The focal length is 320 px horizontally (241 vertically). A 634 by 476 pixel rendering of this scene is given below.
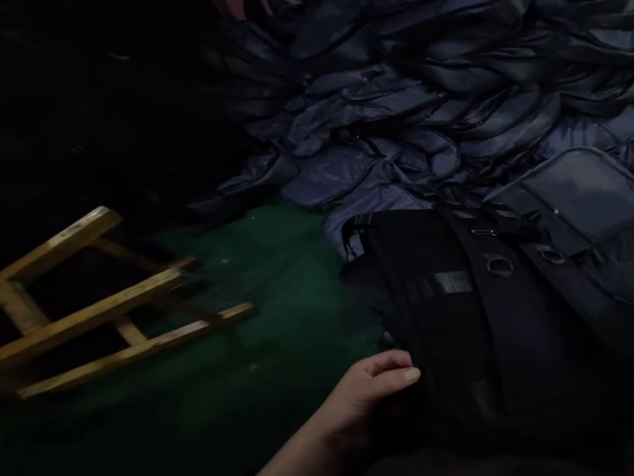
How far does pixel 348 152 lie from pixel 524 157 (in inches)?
24.90

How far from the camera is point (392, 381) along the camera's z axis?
0.915 ft

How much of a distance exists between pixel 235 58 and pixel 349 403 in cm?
158.2

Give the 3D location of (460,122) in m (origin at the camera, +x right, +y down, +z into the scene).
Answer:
(0.438, -0.496, 0.936)

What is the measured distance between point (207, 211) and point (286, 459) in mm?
1063

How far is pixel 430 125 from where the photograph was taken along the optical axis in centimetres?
99.5

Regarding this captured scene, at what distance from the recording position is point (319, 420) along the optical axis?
298 mm

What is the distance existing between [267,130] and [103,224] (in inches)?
31.08

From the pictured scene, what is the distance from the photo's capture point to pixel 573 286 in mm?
309

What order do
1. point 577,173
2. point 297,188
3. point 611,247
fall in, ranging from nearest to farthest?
point 577,173 → point 611,247 → point 297,188

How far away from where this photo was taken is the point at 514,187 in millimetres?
790

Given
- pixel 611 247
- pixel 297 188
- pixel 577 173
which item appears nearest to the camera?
pixel 577 173

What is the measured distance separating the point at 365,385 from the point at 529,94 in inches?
46.06

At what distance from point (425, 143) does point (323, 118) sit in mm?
419

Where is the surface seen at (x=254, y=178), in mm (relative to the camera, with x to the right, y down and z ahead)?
(-189, -264, 1225)

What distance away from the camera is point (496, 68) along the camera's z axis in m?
0.86

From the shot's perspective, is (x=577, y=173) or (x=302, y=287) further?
(x=302, y=287)

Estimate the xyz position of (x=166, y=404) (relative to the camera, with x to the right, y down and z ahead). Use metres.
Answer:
(-0.311, 0.495, 0.895)

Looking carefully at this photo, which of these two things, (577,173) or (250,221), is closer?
(577,173)

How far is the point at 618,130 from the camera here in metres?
0.82

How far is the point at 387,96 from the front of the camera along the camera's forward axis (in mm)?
1045

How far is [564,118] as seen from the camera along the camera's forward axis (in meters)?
0.89
